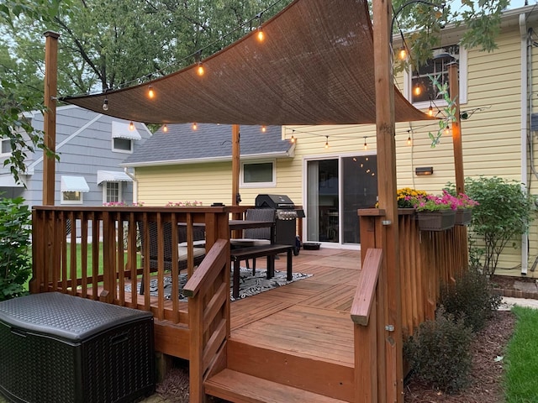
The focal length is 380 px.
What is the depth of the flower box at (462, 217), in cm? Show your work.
Edges: (463, 208), (463, 225)
True size ≈ 16.1 cm
Size in the image = 225 - 208 = 17 px
Depth = focal length * true size / size in the image = 380 * 16.1 / 17 = 359.9 cm
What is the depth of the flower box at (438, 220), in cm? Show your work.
Edges: (417, 221), (455, 219)
True size ≈ 27.1 cm
Size in the image = sqrt((455 - 417)^2 + (221 - 219)^2) = 38 px
Depth = focal length * true size / size in the image = 380 * 27.1 / 38 = 271.0 cm
